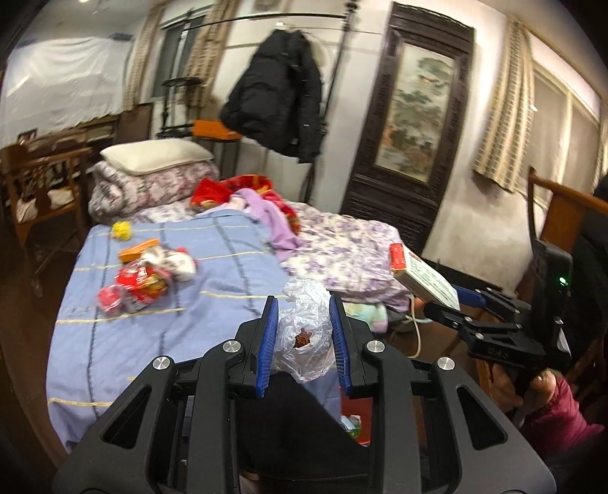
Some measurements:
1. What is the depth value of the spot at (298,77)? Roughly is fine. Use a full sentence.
The camera's distance to the spot at (298,77) comes out to 1.0m.
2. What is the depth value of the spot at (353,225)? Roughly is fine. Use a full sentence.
The camera's distance to the spot at (353,225) comes out to 1.2m.
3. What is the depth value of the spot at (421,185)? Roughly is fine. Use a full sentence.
The camera's distance to the spot at (421,185) comes out to 1.2m.
